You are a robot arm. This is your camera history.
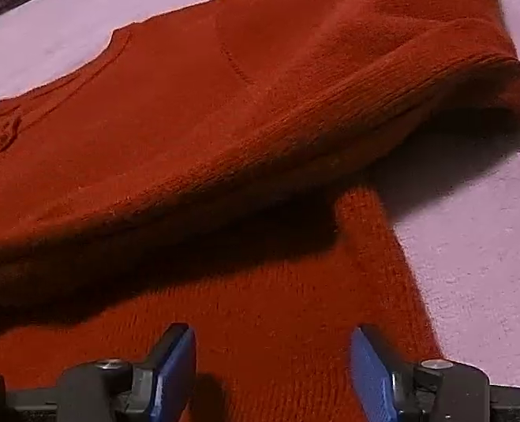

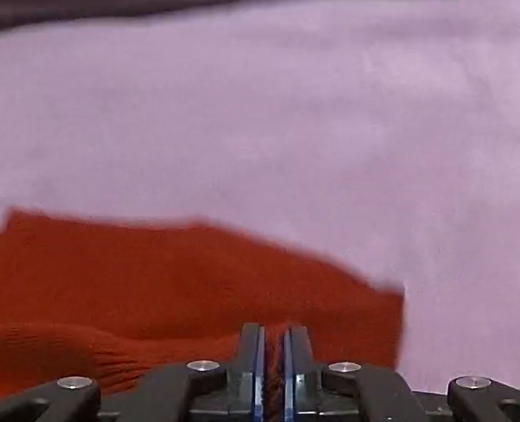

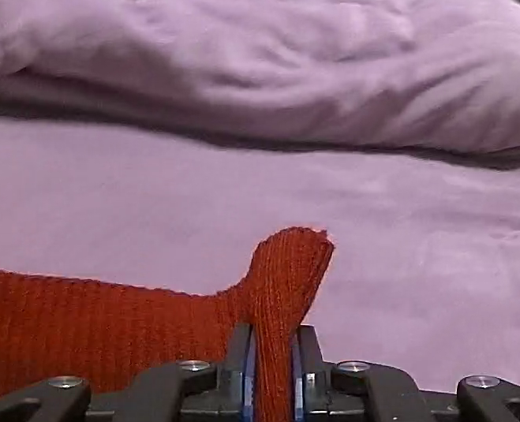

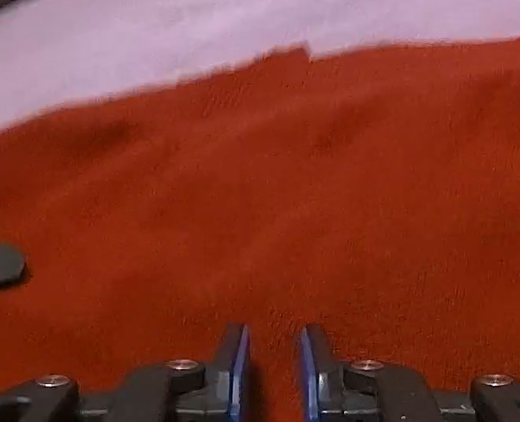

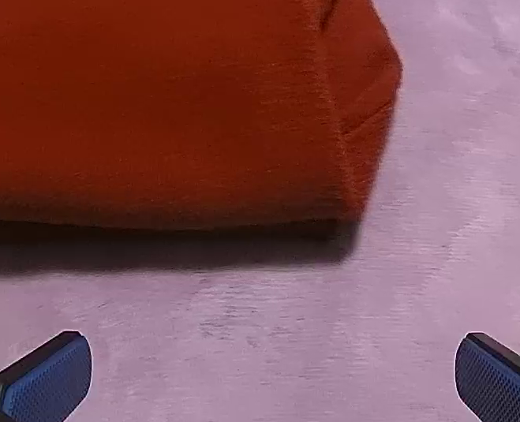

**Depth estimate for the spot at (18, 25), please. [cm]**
23.3 cm

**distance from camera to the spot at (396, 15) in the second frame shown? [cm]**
56.6 cm

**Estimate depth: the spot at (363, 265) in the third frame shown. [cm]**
44.1 cm

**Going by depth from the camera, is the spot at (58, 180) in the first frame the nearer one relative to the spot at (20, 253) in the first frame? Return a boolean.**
false

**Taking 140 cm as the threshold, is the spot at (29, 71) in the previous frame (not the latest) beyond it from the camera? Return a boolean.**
false

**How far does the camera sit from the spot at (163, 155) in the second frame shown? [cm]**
35.8 cm

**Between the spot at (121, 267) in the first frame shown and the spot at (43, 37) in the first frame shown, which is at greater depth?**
the spot at (43, 37) in the first frame shown

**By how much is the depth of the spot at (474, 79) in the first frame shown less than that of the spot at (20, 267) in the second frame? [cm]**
9.3 cm

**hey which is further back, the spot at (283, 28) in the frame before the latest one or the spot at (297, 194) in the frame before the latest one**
the spot at (283, 28) in the frame before the latest one

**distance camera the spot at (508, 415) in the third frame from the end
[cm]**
7.6 cm

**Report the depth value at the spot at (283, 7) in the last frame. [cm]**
23.1 cm

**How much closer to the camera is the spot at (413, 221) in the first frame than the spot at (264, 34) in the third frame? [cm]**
53.2 cm

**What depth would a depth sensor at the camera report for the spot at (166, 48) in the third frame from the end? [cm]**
65.4 cm

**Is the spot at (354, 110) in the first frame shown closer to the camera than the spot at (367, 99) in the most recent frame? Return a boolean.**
true

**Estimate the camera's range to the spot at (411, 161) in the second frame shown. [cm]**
33.3 cm

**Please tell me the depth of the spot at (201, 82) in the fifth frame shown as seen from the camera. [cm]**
21.9 cm

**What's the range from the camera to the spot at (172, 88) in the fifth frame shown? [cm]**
21.9 cm

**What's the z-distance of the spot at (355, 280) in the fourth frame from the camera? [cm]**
15.6 cm

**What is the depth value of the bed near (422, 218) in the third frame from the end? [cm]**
52.5 cm

